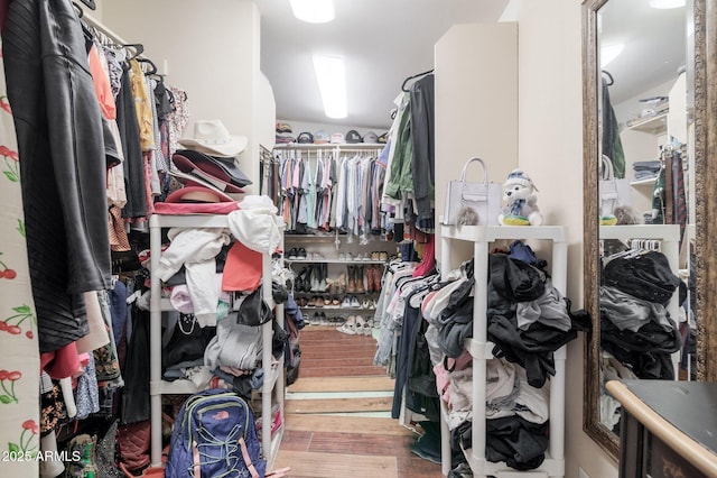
Check the length of the hanging black garment seen at <424, 144>. (in cm) Answer: Approx. 74 centimetres
Which would the camera see as farther away: the hanging black garment seen at <424, 144> or the pink garment seen at <195, 208>? Answer: The hanging black garment
How far do you reckon the green garment seen at <401, 157> is from the pink garment seen at <195, 208> (cm)? Answer: Approx. 109 centimetres
